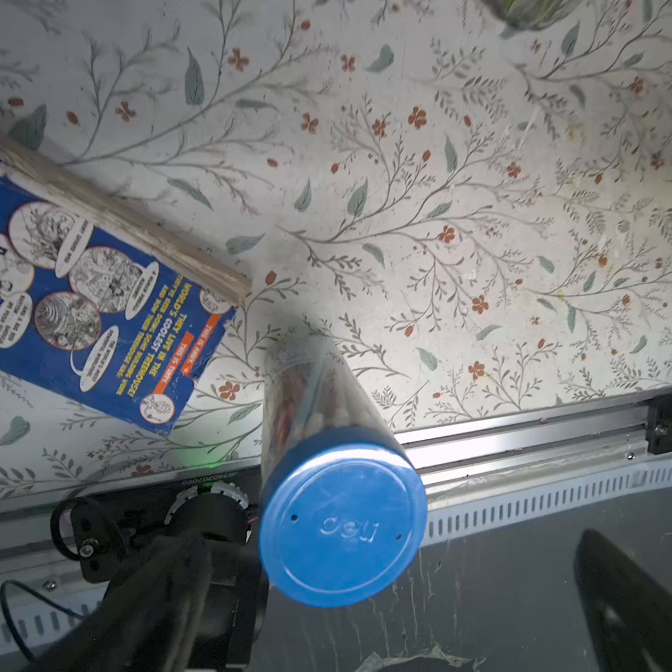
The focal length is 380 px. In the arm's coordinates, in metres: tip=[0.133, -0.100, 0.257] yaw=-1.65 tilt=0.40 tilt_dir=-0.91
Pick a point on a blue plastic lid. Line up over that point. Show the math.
Blue plastic lid: pixel (343, 524)
Spot straight below the gripper: (353, 461)
Offset right in the picture ≈ -0.004 m
Offset up in the picture ≈ -0.022 m
Picture right, in the arm's axes = (cos(yaw), sin(yaw)) = (cos(-1.65), sin(-1.65)) = (-0.079, -0.997)
Picture up, in the arm's axes = (-sin(yaw), cos(yaw)) = (0.997, -0.079)
Move = offset right × picture right + offset up × picture up = -0.004 × (-0.079, -0.997) + (-0.022) × (0.997, -0.079) = (-0.022, 0.006) m
Goal = tip + move = (0.133, -0.100) + (-0.022, 0.006) = (0.111, -0.094) m
Length of the move = √((-0.022)² + 0.006²) = 0.023 m
Lined up before the move (within 0.02 m)? 0.023 ≥ 0.02, so no
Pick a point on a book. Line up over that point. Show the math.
Book: pixel (43, 280)
Spot straight below the gripper: (353, 461)
Offset right in the picture ≈ -0.165 m
Offset up in the picture ≈ 0.054 m
Picture right, in the arm's axes = (cos(yaw), sin(yaw)) = (cos(-1.65), sin(-1.65)) = (-0.079, -0.997)
Picture up, in the arm's axes = (-sin(yaw), cos(yaw)) = (0.997, -0.079)
Move = offset right × picture right + offset up × picture up = -0.165 × (-0.079, -0.997) + 0.054 × (0.997, -0.079) = (0.067, 0.160) m
Goal = tip + move = (0.133, -0.100) + (0.067, 0.160) = (0.200, 0.060) m
Length of the move = √(0.067² + 0.160²) = 0.173 m
Lined up before the move (within 0.02 m)? 0.173 ≥ 0.02, so no
